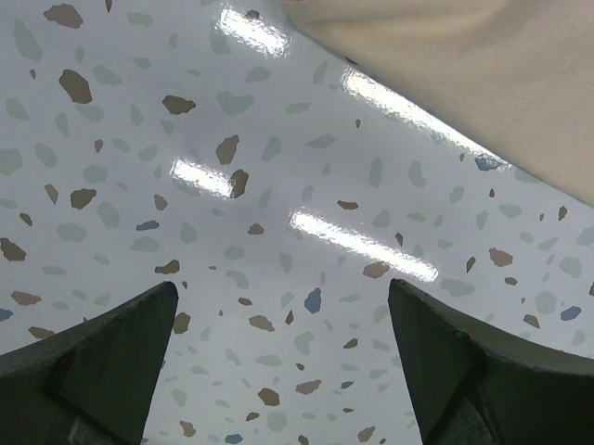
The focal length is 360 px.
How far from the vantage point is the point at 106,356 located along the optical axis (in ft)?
0.304

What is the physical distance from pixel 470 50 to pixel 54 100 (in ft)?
0.817

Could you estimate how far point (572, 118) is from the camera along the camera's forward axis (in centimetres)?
21.5

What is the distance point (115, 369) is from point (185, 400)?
23.5 centimetres

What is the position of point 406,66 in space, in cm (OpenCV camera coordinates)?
(6.1, -9.4, 21.2)

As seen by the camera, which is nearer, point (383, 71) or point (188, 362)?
point (383, 71)

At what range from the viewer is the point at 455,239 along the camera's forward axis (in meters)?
0.254

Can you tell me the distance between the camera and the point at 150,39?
8.26 inches

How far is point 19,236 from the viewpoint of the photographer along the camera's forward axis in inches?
9.83

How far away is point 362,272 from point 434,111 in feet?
0.387

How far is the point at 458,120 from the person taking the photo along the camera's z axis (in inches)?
8.82

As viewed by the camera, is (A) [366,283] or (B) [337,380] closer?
(A) [366,283]

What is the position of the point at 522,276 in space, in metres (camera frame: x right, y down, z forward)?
(0.163, 0.038, 0.265)

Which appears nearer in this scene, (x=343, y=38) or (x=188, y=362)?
(x=343, y=38)

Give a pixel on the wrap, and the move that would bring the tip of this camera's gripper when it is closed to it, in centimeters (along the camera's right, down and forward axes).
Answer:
[483,74], offset (11.0, -11.0, 5.5)

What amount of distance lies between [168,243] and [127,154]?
0.065 metres

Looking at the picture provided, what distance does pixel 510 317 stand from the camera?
277 millimetres

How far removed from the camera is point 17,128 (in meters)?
0.226
